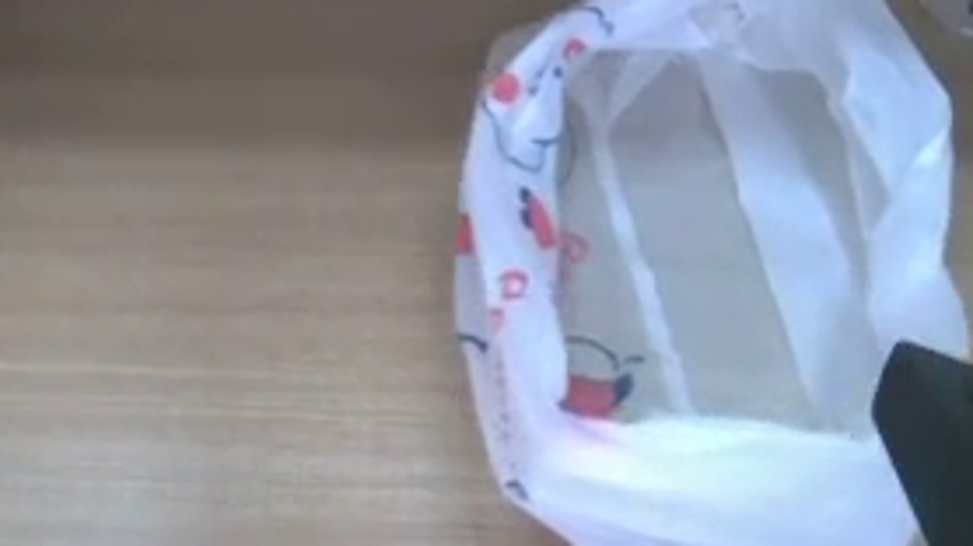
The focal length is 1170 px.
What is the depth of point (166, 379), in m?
0.492
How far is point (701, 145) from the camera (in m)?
0.569
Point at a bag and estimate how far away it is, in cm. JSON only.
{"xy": [705, 190], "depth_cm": 55.3}
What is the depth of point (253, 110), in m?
0.586
